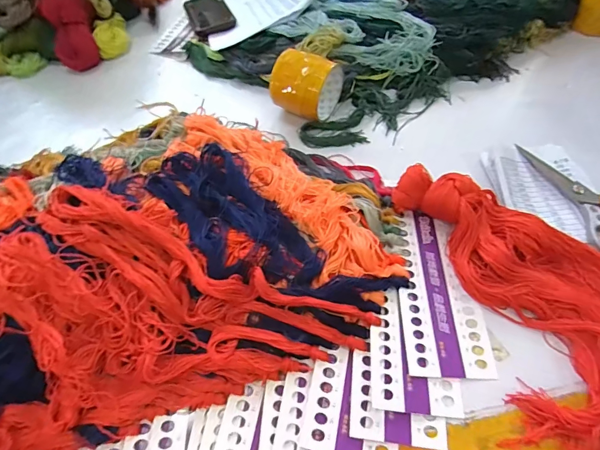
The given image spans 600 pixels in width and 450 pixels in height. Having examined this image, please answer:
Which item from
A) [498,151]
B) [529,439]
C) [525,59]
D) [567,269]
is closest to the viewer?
[529,439]

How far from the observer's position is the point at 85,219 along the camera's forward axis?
375mm

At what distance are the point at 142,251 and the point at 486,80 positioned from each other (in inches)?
22.11

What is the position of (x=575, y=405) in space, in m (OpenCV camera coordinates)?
(0.245, 0.160, 0.333)

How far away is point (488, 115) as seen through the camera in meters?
0.546

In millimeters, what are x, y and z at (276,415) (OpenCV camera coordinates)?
(-22, 173, 341)

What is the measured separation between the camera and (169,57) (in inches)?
26.93

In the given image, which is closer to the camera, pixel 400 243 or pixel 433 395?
pixel 433 395

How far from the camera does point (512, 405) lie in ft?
1.116

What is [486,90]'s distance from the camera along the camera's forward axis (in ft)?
1.908

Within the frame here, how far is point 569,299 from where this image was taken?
1.211 feet

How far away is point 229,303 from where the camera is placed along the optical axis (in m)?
0.369

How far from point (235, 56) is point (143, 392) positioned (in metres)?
0.530

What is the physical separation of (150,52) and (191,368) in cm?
59.2

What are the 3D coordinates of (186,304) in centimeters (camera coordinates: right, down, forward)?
(-11.3, 7.9, 37.0)

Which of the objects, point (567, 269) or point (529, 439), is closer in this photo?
point (529, 439)

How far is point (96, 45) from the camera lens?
0.659 m

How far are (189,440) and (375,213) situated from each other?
0.958ft

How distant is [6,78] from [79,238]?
0.524 m

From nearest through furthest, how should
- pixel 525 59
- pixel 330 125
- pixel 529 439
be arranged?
pixel 529 439, pixel 330 125, pixel 525 59

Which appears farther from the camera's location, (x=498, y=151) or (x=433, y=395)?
(x=498, y=151)

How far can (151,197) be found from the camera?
0.416 metres

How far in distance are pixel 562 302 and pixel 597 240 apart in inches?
3.99
